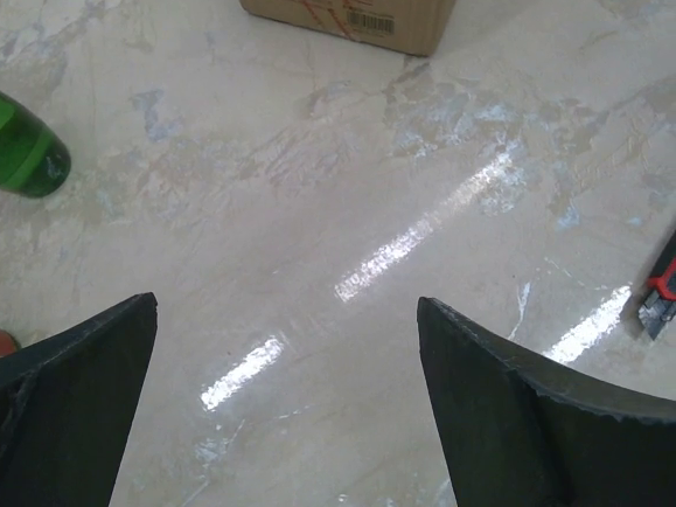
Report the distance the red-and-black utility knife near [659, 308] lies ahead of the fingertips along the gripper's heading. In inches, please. 3.3
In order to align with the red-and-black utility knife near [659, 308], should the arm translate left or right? right
